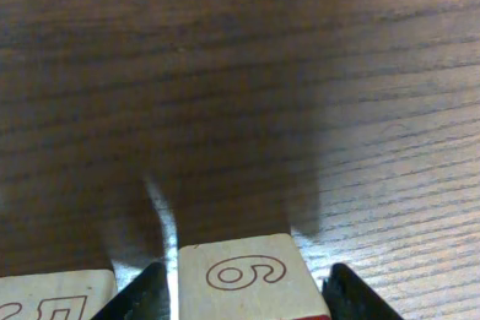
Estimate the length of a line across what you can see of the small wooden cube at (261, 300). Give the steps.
True size ~ 2.9 cm
Edge pixels: (179, 300), (323, 300)
Size in pixels = 323 - 179 = 144 px
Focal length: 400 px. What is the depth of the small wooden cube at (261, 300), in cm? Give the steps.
Depth = focal length * true size / size in pixels = 400 * 2.9 / 144 = 8.1 cm
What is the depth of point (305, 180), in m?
0.101
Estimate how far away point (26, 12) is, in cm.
7.8
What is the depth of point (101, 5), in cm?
8.0
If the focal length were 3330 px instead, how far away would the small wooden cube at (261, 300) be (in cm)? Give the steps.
Depth = focal length * true size / size in pixels = 3330 * 2.9 / 144 = 67.1 cm
